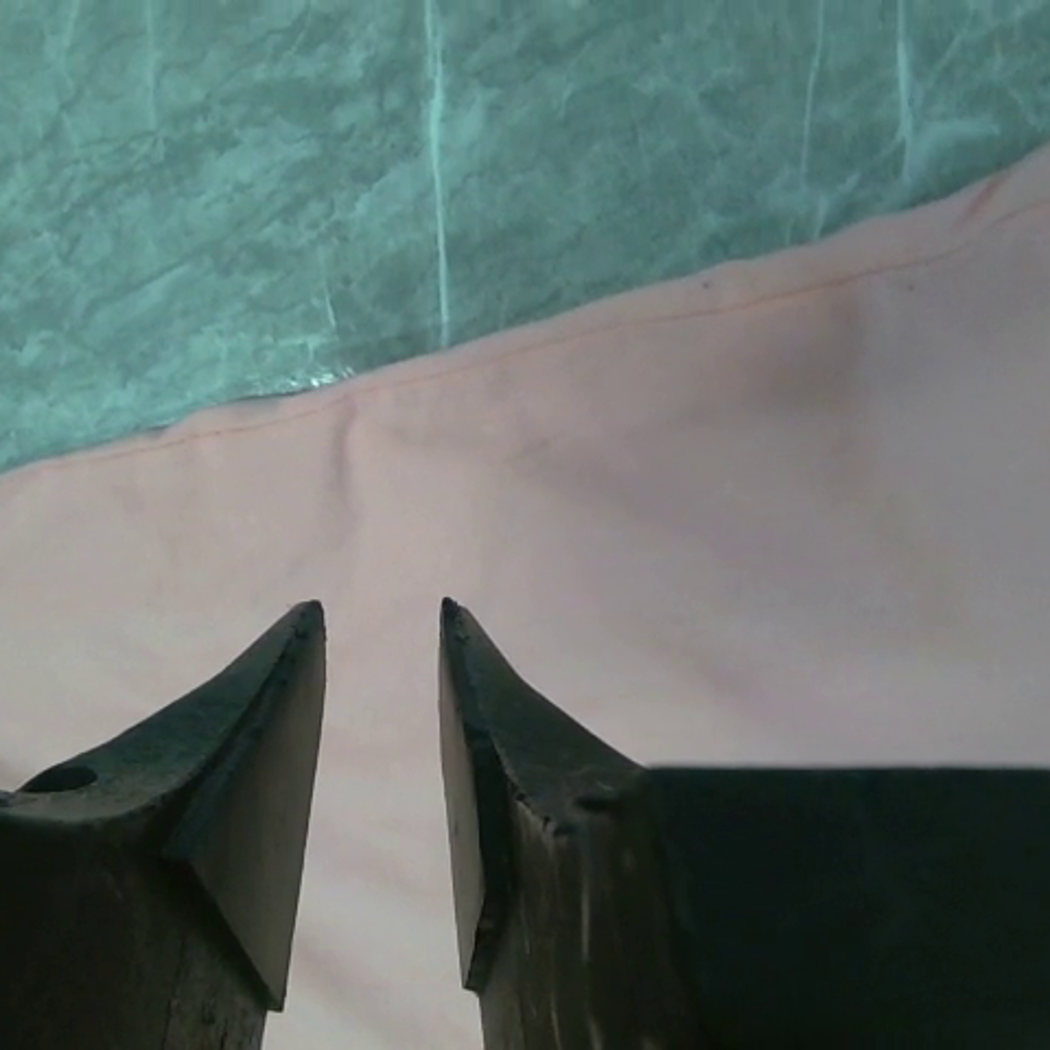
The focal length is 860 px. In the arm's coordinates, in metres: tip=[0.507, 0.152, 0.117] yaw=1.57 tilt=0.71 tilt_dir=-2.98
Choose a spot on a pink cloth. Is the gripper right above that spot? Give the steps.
Pink cloth: pixel (764, 508)
Spot straight below the gripper: (442, 525)
Gap right in the picture ≈ 0.088 m
Gap up in the picture ≈ 0.007 m
Picture right, in the arm's axes = (cos(yaw), sin(yaw)) = (cos(1.57), sin(1.57)) = (0.001, 1.000)
Picture up, in the arm's axes = (-sin(yaw), cos(yaw)) = (-1.000, 0.001)
Move = gap right × picture right + gap up × picture up = 0.088 × (0.001, 1.000) + 0.007 × (-1.000, 0.001) = (-0.007, 0.088) m
New position = tip + move = (0.507, 0.152) + (-0.007, 0.088) = (0.500, 0.240) m
Distance to move = √((-0.007)² + 0.088²) = 0.088 m
Lined up (within 0.02 m)? 0.088 ≥ 0.02, so no
